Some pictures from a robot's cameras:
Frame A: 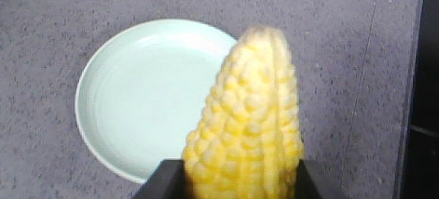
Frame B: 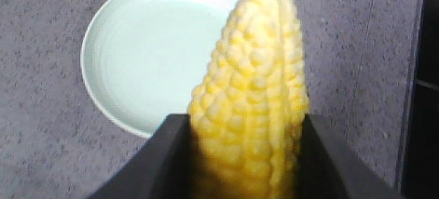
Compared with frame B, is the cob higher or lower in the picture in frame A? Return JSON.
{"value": "lower"}
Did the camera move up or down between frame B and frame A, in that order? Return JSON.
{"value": "up"}
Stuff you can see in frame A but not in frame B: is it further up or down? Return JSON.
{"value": "up"}
